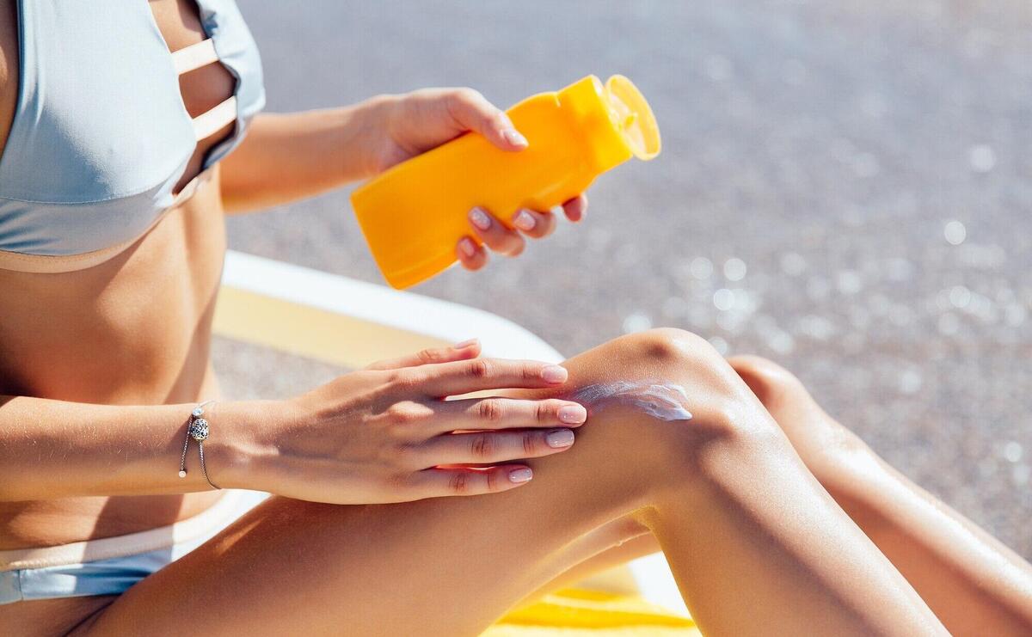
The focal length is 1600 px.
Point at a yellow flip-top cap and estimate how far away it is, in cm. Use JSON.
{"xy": [634, 117], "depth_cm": 90.8}
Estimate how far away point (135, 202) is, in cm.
80.1
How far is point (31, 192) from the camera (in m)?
0.765
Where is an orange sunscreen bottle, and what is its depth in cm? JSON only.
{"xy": [500, 176], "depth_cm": 91.3}
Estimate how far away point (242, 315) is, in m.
1.306
